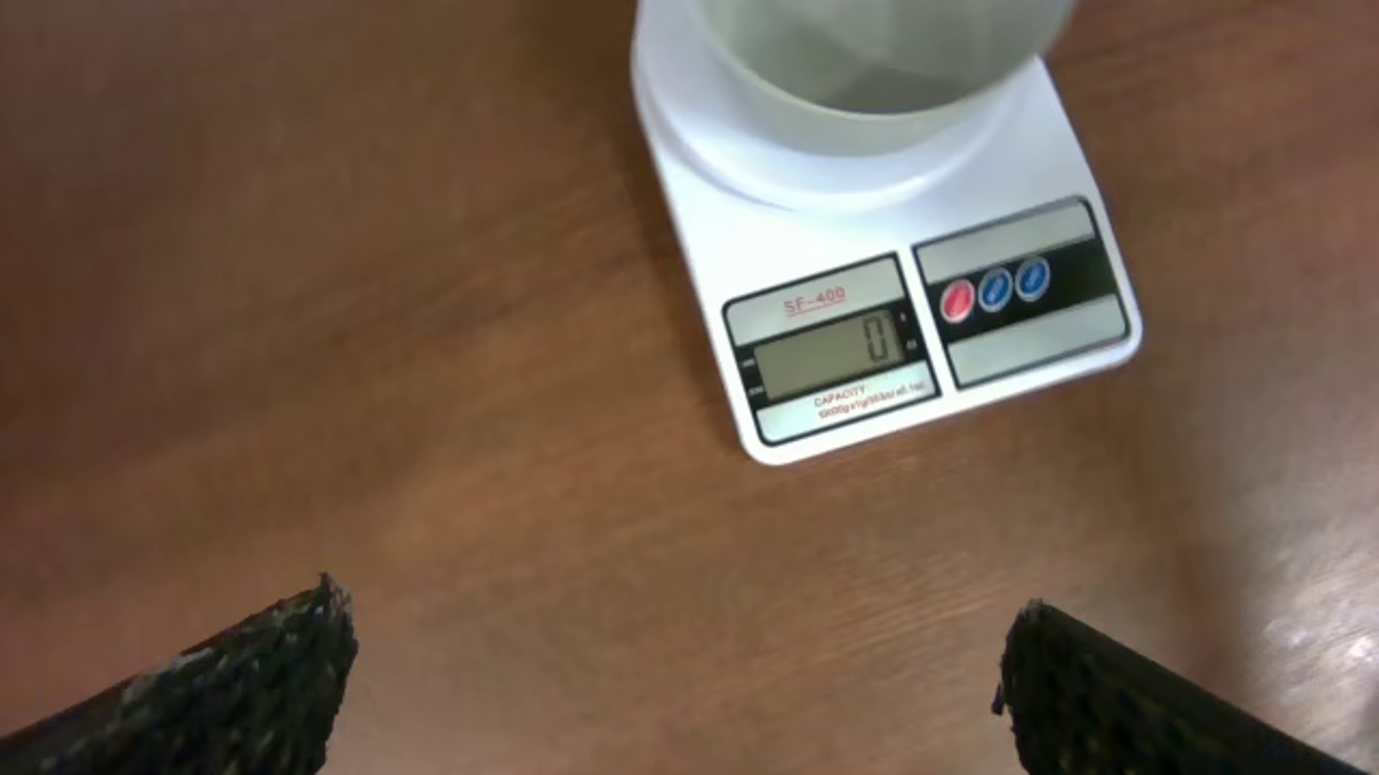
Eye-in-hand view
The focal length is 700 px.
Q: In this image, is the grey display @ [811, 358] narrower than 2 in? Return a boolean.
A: True
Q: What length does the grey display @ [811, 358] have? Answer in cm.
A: 5.1 cm
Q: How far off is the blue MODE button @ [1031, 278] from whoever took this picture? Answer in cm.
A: 25.5 cm
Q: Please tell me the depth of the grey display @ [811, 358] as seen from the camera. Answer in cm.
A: 25.5 cm
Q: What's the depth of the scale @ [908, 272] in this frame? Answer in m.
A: 0.256 m
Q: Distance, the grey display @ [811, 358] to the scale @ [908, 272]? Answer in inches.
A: 1.9 in
